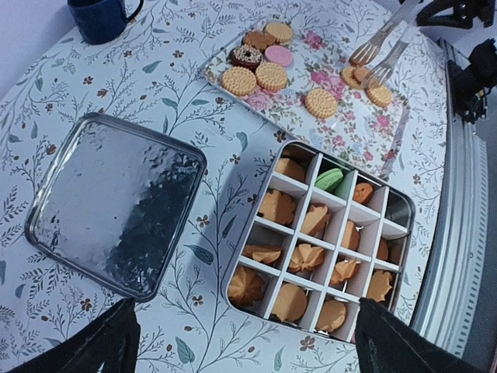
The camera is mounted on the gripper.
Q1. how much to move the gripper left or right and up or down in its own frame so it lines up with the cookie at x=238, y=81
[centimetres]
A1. Left: 1.2 centimetres, then up: 6.5 centimetres

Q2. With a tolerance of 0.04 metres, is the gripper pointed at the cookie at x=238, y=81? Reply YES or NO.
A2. NO

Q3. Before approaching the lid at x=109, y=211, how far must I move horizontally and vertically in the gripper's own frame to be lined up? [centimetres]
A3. Left: 15.5 centimetres, then down: 5.9 centimetres

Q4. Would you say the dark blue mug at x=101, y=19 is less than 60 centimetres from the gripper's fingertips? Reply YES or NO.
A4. YES

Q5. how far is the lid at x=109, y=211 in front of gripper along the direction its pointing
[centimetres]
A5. 16.8 centimetres

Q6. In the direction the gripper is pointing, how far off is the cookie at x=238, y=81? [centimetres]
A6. 30.3 centimetres

